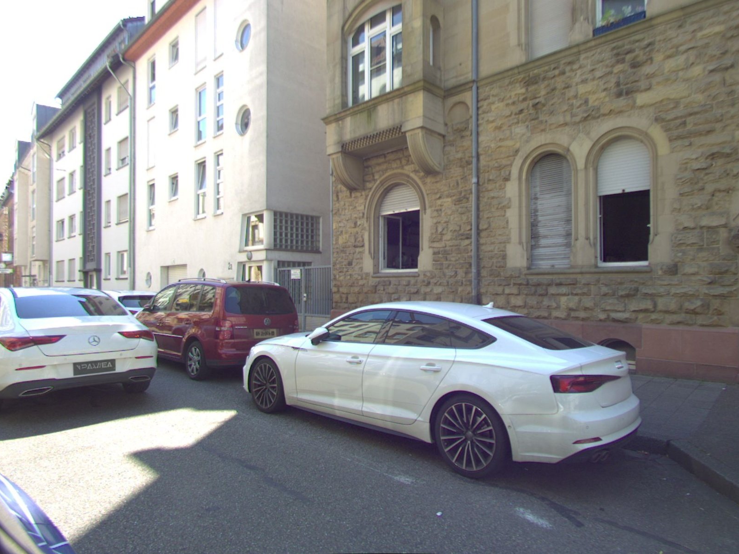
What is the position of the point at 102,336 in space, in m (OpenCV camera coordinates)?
(-3.04, 0.66, 5.40)

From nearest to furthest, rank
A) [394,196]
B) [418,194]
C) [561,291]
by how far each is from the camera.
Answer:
1. [561,291]
2. [418,194]
3. [394,196]

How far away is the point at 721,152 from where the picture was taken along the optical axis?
6.20 meters

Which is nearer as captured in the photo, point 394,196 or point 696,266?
point 696,266

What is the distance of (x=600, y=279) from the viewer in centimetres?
738

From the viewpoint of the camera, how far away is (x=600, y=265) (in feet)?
24.5

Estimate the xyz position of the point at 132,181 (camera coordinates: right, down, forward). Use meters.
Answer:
(-11.61, -4.58, 23.10)

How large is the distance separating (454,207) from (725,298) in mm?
4822

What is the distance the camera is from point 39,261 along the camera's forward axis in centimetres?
3678

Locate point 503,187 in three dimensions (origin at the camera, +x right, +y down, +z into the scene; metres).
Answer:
(2.54, -1.65, 8.64)

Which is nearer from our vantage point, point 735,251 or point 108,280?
point 735,251

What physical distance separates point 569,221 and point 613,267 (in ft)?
3.72

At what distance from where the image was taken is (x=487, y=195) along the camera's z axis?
350 inches

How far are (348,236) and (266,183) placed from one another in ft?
13.7

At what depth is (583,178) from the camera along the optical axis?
760 centimetres

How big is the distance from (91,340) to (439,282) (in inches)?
251

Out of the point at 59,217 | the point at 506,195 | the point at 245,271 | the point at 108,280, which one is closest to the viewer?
the point at 506,195

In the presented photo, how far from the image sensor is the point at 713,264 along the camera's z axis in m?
6.29

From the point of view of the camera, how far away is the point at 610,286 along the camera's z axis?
7.23 meters

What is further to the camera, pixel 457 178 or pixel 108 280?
pixel 108 280

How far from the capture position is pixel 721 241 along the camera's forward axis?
6.23 m

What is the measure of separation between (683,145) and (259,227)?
44.7 ft

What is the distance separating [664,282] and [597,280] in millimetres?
992
